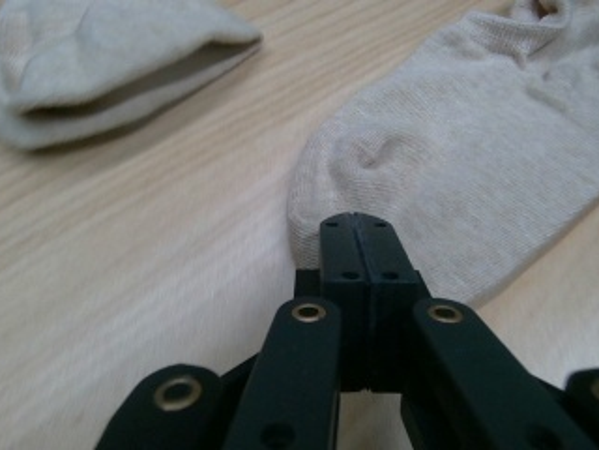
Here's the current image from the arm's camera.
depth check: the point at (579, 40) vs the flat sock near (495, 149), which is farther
the point at (579, 40)
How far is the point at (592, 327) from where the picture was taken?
106 mm
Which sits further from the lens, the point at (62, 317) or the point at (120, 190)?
the point at (120, 190)
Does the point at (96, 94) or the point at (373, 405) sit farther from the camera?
the point at (96, 94)
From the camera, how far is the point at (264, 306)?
110 mm
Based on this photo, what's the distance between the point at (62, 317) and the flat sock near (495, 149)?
132 mm
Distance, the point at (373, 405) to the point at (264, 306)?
37 mm
